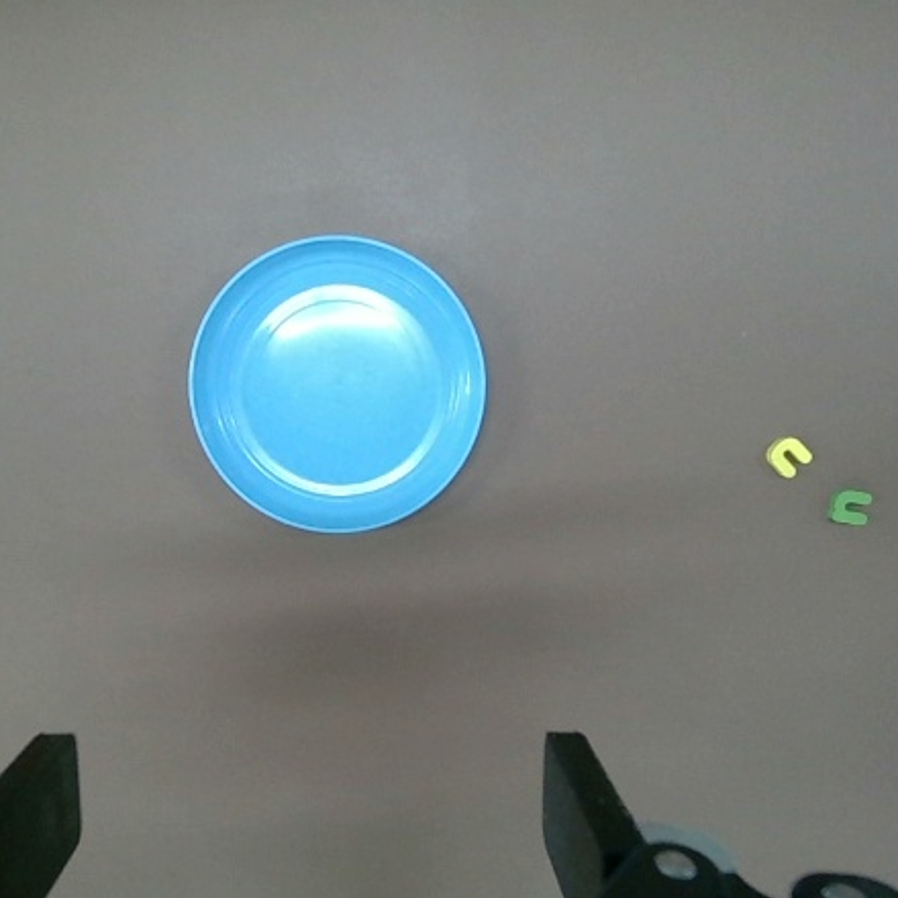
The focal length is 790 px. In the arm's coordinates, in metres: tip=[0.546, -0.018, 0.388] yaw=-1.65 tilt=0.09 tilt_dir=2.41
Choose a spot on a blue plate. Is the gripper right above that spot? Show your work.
Blue plate: pixel (339, 382)
Going straight down, the gripper lands at: (378, 454)
Error right in the picture ≈ -0.026 m
Error up in the picture ≈ 0.049 m
Picture right, in the arm's axes = (cos(yaw), sin(yaw)) = (cos(-1.65), sin(-1.65)) = (-0.079, -0.997)
Picture up, in the arm's axes = (-sin(yaw), cos(yaw)) = (0.997, -0.079)
Move = error right · picture right + error up · picture up = -0.026 · (-0.079, -0.997) + 0.049 · (0.997, -0.079) = (0.051, 0.022) m
New position = tip + move = (0.546, -0.018) + (0.051, 0.022) = (0.597, 0.004) m
Distance to move = √(0.051² + 0.022²) = 0.056 m
Lined up (within 0.02 m)? 0.056 ≥ 0.02, so no
